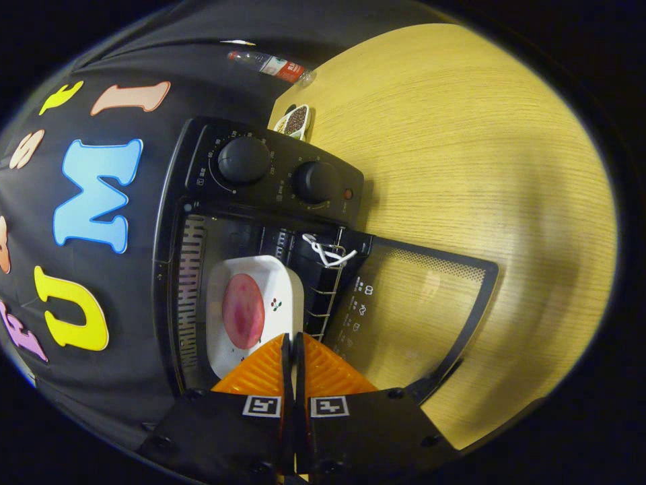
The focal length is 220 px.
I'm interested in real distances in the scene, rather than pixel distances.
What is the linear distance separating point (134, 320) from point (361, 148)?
73.4 cm

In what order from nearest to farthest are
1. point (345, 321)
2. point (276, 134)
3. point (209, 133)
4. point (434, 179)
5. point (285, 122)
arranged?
point (209, 133) → point (276, 134) → point (434, 179) → point (345, 321) → point (285, 122)

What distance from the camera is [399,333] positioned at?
182 millimetres

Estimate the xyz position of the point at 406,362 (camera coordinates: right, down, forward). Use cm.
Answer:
(8.2, 12.7, 16.8)

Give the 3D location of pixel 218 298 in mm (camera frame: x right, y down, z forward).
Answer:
(-109, 67, 207)

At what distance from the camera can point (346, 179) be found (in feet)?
0.65

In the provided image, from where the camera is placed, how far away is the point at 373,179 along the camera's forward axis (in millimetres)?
230

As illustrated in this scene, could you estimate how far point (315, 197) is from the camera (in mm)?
169

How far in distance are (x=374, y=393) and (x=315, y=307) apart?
0.13 m

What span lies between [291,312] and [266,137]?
144 millimetres

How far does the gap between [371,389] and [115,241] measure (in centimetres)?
66.8

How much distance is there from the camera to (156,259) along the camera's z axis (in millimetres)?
116

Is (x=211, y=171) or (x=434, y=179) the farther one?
(x=434, y=179)

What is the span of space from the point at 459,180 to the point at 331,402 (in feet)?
0.65

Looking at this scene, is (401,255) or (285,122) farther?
(285,122)

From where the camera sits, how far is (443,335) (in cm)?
15.0

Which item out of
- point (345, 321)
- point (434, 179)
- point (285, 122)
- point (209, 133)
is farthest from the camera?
point (285, 122)

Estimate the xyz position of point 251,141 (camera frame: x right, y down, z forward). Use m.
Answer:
(-0.046, -0.078, 0.128)

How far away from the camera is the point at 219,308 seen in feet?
0.68

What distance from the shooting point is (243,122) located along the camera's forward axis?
559 millimetres

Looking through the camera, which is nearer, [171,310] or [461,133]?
[171,310]

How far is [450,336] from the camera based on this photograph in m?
0.14

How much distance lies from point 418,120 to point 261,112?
1.963ft
